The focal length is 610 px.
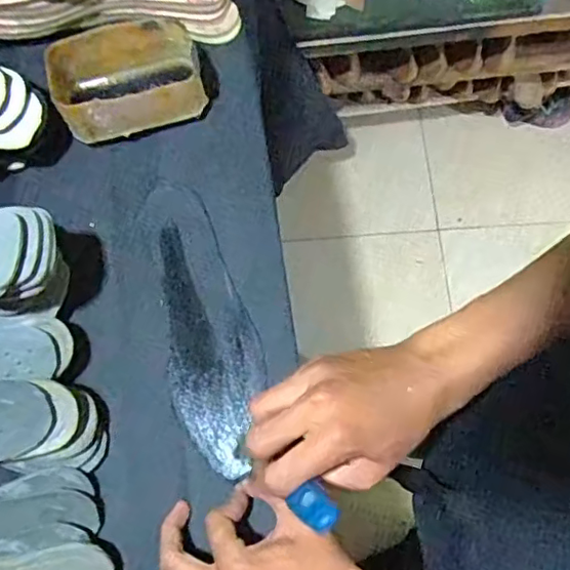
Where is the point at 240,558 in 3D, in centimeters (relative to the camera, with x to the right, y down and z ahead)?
(-2.9, 17.7, 39.5)

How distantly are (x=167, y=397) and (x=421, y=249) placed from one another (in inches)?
43.66

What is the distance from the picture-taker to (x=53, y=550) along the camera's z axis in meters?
0.426

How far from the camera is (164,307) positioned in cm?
51.5

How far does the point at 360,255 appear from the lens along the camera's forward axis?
4.968ft

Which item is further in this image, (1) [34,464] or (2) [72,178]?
(2) [72,178]

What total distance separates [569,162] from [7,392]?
1.581 meters

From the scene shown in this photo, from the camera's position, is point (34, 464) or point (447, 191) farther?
point (447, 191)

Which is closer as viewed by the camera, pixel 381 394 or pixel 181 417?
pixel 381 394

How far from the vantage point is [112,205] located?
0.540 meters

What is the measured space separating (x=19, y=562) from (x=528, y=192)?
4.841 ft

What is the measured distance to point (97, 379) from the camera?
1.615 feet

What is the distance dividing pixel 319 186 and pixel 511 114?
1.752ft

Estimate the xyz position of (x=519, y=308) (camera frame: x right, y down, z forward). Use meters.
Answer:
(0.145, 0.014, 0.378)

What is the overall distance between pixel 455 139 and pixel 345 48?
27.12 inches

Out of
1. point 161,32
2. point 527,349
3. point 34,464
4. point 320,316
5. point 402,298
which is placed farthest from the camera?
point 320,316

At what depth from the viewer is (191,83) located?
20.40 inches

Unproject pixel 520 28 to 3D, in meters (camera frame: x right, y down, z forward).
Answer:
(0.379, -0.413, 0.979)

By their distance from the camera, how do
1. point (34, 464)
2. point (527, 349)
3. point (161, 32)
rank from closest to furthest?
point (527, 349)
point (34, 464)
point (161, 32)

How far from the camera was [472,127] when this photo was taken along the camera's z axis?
5.158ft

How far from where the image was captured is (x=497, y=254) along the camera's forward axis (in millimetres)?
1522

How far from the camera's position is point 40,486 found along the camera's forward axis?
0.444m

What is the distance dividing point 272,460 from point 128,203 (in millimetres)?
282
